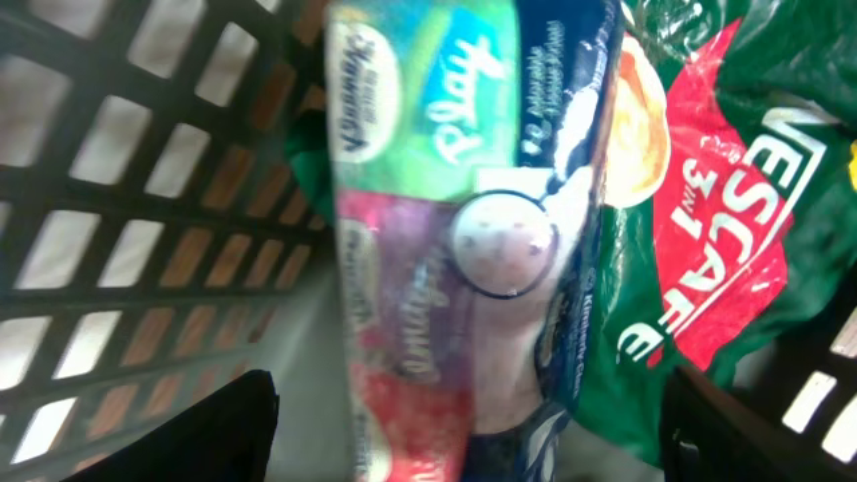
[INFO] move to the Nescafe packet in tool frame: right 4.0 in, up 0.6 in, forward 3.0 in
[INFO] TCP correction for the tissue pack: right 0.3 in, up 1.0 in
